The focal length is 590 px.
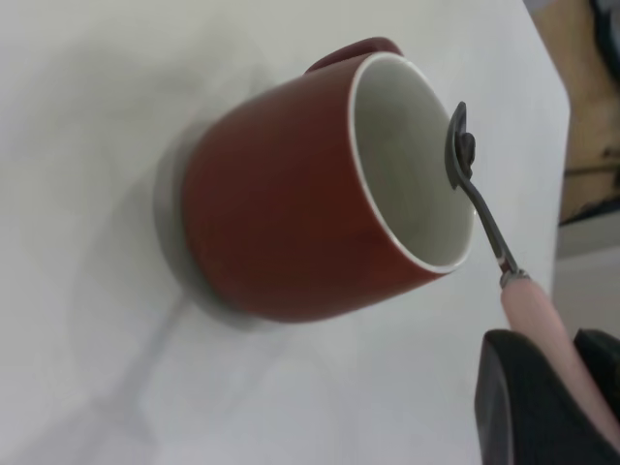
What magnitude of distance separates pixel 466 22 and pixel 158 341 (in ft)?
1.44

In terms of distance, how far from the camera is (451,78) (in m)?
0.48

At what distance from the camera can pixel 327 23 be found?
35.5cm

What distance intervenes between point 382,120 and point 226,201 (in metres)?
0.08

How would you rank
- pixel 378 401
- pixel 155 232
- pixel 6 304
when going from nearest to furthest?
pixel 6 304 → pixel 155 232 → pixel 378 401

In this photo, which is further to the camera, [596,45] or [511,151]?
[596,45]

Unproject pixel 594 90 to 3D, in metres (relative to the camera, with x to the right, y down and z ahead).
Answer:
(1.435, -0.772, 3.099)

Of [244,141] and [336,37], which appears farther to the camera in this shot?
[336,37]

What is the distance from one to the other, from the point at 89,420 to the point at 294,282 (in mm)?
80

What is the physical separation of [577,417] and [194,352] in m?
0.16

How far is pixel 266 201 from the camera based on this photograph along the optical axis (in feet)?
0.65

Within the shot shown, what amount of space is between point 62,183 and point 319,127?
9.1cm

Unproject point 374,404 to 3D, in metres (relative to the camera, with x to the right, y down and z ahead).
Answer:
(0.029, 0.084, 0.301)

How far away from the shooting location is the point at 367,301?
0.708 feet

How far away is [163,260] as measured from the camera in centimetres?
22.7

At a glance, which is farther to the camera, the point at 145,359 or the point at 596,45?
the point at 596,45

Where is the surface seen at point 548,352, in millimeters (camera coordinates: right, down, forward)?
(45, 22, 116)

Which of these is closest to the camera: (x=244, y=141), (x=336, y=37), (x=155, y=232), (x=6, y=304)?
(x=6, y=304)

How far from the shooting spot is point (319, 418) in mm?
269

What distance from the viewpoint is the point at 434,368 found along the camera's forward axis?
1.152ft

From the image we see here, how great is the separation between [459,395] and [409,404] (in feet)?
0.18

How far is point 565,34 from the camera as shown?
10.076ft

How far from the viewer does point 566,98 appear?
0.74 meters
